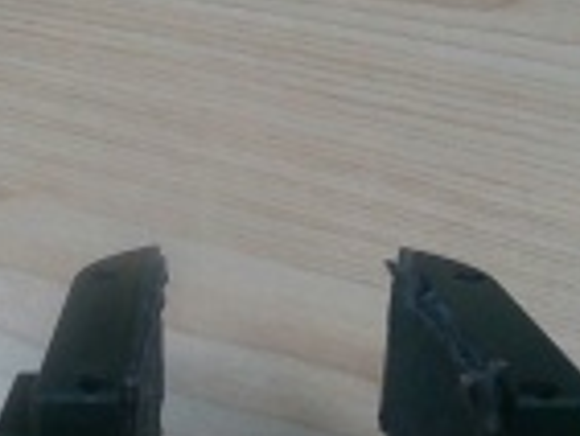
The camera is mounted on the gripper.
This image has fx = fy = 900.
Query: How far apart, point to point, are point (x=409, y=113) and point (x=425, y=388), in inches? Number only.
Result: 4.3
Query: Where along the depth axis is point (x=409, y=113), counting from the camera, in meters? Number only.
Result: 0.190
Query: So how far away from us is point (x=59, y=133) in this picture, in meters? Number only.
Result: 0.176
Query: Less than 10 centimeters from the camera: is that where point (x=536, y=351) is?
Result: yes
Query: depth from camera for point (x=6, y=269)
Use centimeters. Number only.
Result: 15.3
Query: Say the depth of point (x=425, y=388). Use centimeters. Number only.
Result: 9.0
